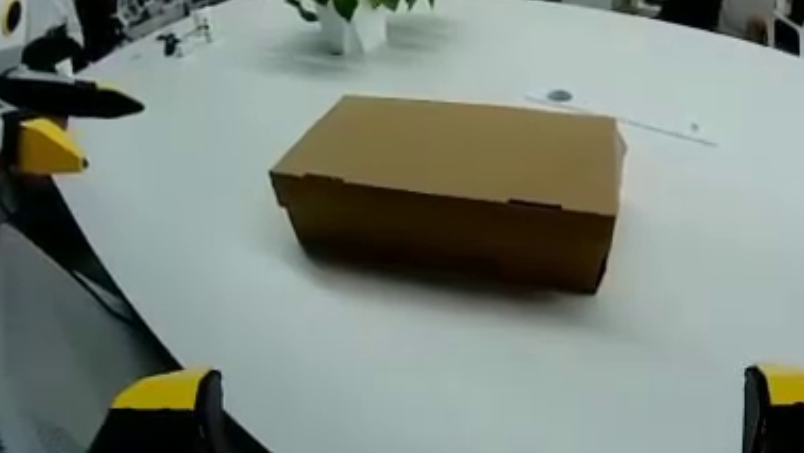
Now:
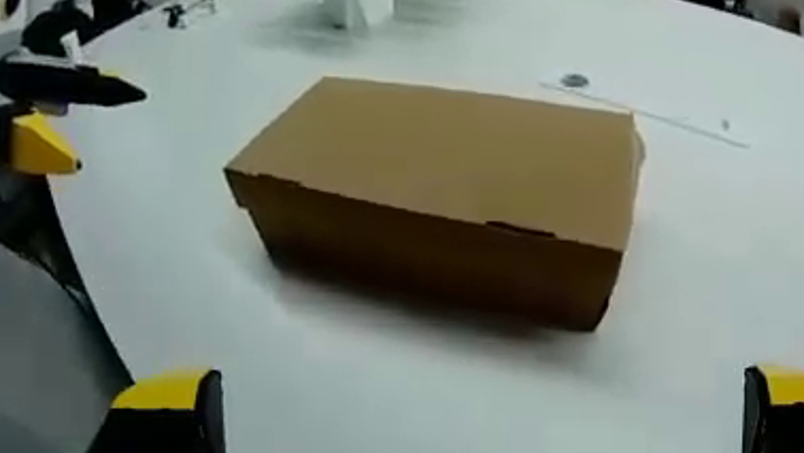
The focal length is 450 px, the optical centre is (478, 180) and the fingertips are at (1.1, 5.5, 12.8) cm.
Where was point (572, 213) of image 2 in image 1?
[572, 193]
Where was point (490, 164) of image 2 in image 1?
[501, 159]
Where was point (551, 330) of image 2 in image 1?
[558, 293]
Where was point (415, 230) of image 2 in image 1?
[441, 214]
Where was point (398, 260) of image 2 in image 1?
[425, 241]
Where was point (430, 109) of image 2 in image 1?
[445, 119]
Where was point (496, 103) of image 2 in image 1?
[497, 112]
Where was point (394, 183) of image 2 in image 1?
[421, 176]
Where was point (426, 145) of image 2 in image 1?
[446, 147]
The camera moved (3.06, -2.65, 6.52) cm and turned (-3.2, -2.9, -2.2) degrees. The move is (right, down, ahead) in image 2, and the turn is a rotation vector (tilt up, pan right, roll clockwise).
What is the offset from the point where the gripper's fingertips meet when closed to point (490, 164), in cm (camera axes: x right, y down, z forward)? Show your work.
In image 1: (501, 159)
Lens distortion: small
Without the rotation = (501, 159) rotated by (3.2, 2.9, 2.2) degrees = (525, 135)
Shift in x = 525 − 490 = 35 px
Pixels from centre = 525 − 478 = 47 px
Depth = (focal length × move right − pixels from centre × move ahead) / shift = (450 × 3.06 − 47 × 6.52) / 35 = (1377 − 306.44) / 35 = 1070.56 / 35 = 30.6 cm
Right of the camera = (x − centre x) × depth / focal length = (490 − 478) × 30.6 / 450 = 0.8 cm
Down from the camera = (y − centre y) × depth / focal length = (164 − 180) × 30.6 / 450 = -1.1 cm
From the fingertips = (right, down, depth) − fingertips = (0.8, -1.1, 30.6) − (1.1, 5.5, 12.8) = (-0.3, -6.6, 17.8) cm
Between the fingers? no
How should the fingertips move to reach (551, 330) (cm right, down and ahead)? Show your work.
In image 1: (558, 293)
Lens distortion: small
Without the rotation = (558, 293) rotated by (3.2, 2.9, 2.2) degrees = (577, 271)
Shift in y = 271 − 330 = -59 px
Pixels from centre = 271 − 180 = 91 px
Depth = (focal length × move down − pixels from centre × move ahead) / shift = (450 × (-2.65) − 91 × 6.52) / (-59) = (-1192.5 − 593.32) / (-59) = -1785.82 / (-59) = 30.3 cm
Right of the camera ≈ 5.2 cm
Down from the camera ≈ 10.6 cm
From the fingertips = (right, down, depth) − fingertips = (5.2, 10.6, 30.3) − (1.1, 5.5, 12.8) = (4.1, 5.1, 17.5) cm
Between the fingers? no
